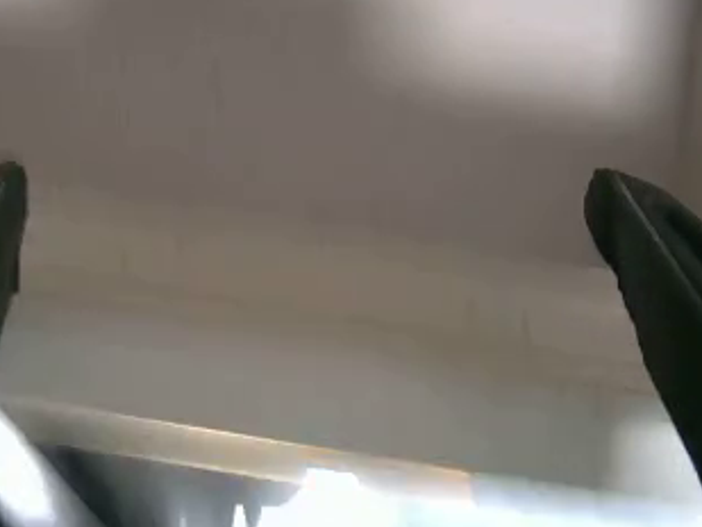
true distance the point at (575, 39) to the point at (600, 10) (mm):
16
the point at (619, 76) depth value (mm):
317
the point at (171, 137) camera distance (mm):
273
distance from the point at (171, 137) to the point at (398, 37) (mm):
103
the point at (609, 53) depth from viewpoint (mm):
316
